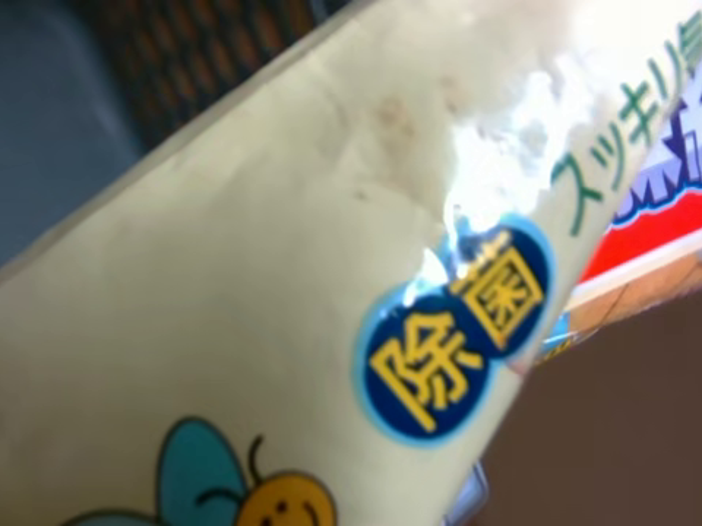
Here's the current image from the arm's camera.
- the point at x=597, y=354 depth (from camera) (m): 0.583
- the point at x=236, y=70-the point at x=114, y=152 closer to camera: point at x=236, y=70
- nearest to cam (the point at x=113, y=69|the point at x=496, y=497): point at x=113, y=69
